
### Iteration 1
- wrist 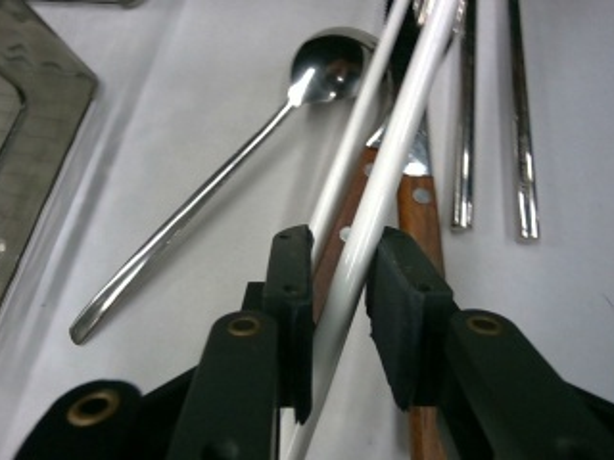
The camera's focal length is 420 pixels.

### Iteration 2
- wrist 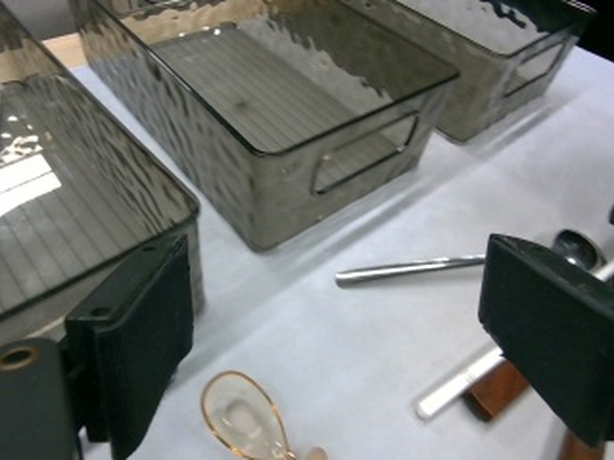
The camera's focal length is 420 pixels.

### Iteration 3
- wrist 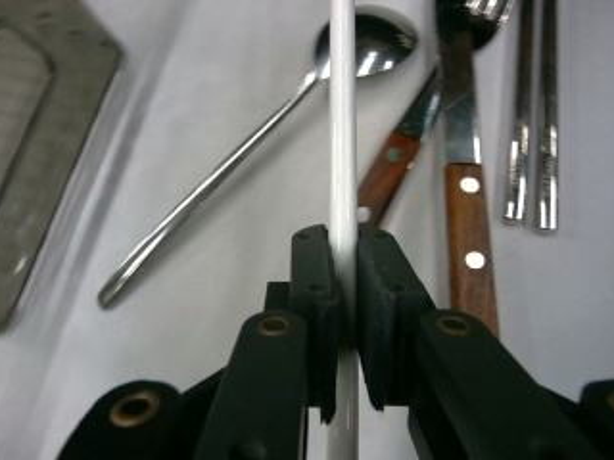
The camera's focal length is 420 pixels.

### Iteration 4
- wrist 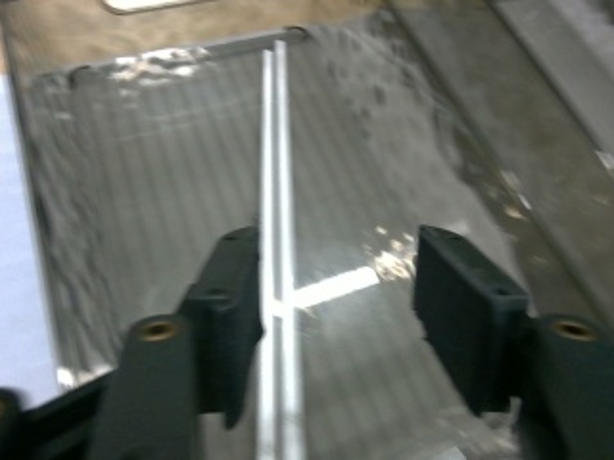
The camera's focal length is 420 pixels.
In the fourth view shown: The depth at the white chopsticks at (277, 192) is 21.2 centimetres.
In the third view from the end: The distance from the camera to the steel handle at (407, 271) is 24.5 centimetres.
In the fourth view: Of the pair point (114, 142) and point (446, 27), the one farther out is point (446, 27).
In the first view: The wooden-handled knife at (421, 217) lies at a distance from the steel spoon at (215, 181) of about 8.5 centimetres.
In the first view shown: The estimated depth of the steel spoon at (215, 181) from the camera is 17.4 centimetres.
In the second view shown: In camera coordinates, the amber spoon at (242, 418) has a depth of 18.6 centimetres.
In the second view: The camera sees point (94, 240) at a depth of 23.5 centimetres.
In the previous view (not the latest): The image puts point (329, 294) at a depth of 7.8 centimetres.
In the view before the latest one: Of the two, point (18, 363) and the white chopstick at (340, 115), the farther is point (18, 363).
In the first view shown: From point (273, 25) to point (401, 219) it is 11.9 centimetres.
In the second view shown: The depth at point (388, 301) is 23.5 centimetres.
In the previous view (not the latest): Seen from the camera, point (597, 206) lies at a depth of 15.1 centimetres.
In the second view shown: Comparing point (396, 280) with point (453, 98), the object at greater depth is point (453, 98).
